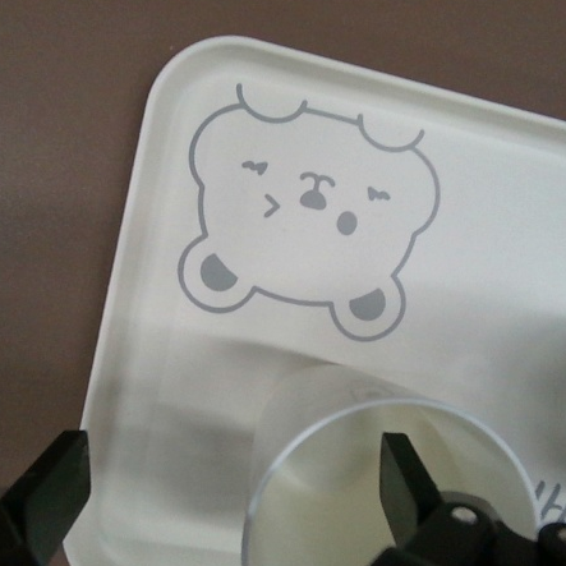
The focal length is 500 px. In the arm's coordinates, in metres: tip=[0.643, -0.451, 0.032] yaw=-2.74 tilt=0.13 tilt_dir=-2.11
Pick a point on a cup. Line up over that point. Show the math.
Cup: at (314, 516)
Spot straight below the gripper: (234, 459)
Gap right in the image ≈ 0.032 m
Gap up in the image ≈ -0.033 m
Image right, in the arm's axes = (cos(yaw), sin(yaw)) = (cos(-2.74), sin(-2.74)) = (-0.920, -0.391)
Image up, in the arm's axes = (-sin(yaw), cos(yaw)) = (0.391, -0.920)
Move = gap right × image right + gap up × image up = 0.032 × (-0.920, -0.391) + (-0.033) × (0.391, -0.920) = (-0.042, 0.018) m
Target = tip + move = (0.643, -0.451) + (-0.042, 0.018) = (0.601, -0.433) m
Length of the move = √((-0.042)² + 0.018²) = 0.046 m
Lined up before the move (within 0.02 m)? 0.046 ≥ 0.02, so no
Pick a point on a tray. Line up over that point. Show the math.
Tray: at (464, 248)
Spot straight below the gripper: (234, 459)
Gap right in the image ≈ 0.099 m
Gap up in the image ≈ 0.070 m
Image right, in the arm's axes = (cos(yaw), sin(yaw)) = (cos(-2.74), sin(-2.74)) = (-0.920, -0.391)
Image up, in the arm's axes = (-sin(yaw), cos(yaw)) = (0.391, -0.920)
Move = gap right × image right + gap up × image up = 0.099 × (-0.920, -0.391) + 0.070 × (0.391, -0.920) = (-0.064, -0.103) m
Target = tip + move = (0.643, -0.451) + (-0.064, -0.103) = (0.579, -0.554) m
Length of the move = √((-0.064)² + (-0.103)²) = 0.121 m
Lined up before the move (within 0.02 m)? 0.121 ≥ 0.02, so no
